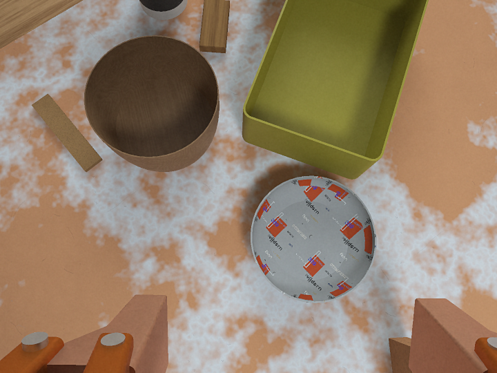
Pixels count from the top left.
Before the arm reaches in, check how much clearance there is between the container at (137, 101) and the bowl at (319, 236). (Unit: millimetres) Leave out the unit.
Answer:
79
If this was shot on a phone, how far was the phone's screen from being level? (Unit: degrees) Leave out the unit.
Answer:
14
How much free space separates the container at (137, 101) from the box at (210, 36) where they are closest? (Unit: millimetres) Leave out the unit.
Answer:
42
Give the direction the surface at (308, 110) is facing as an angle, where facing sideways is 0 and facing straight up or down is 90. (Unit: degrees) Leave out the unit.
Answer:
90
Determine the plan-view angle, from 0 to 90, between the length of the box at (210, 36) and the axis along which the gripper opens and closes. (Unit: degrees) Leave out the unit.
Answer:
87
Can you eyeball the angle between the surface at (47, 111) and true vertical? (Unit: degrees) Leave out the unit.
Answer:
90
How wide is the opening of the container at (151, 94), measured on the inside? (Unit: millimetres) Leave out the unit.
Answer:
123
